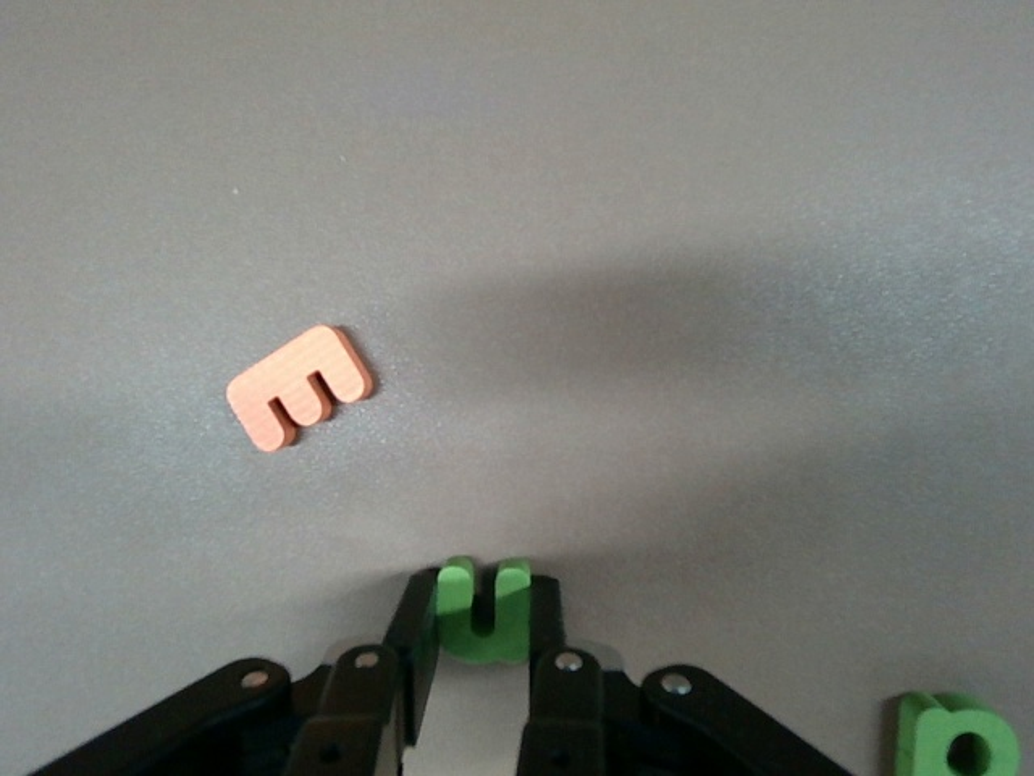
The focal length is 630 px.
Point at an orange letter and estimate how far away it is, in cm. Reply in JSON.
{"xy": [301, 387], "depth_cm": 15.2}
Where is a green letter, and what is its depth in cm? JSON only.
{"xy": [483, 610], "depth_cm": 15.9}
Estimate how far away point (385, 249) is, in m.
0.156
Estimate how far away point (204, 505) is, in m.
0.161
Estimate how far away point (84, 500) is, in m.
0.162
